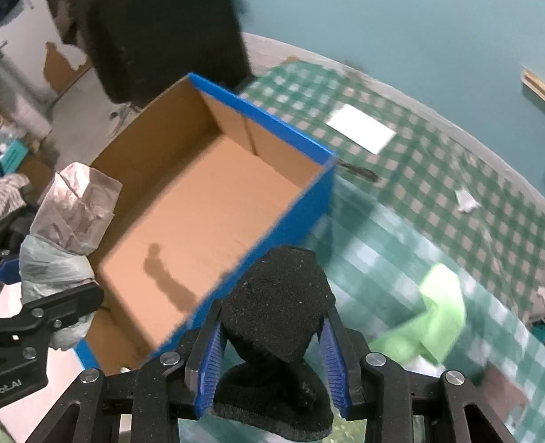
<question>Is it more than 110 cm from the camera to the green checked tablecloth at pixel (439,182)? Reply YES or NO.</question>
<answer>NO</answer>
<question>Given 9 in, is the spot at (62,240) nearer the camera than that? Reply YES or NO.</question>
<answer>YES</answer>
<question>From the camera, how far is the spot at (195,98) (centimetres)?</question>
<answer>33.9 cm</answer>
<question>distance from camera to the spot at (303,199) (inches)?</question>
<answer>9.0 in</answer>
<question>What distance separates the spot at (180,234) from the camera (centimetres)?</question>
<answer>34.5 cm</answer>
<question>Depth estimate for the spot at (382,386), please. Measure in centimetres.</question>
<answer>6.0 cm</answer>
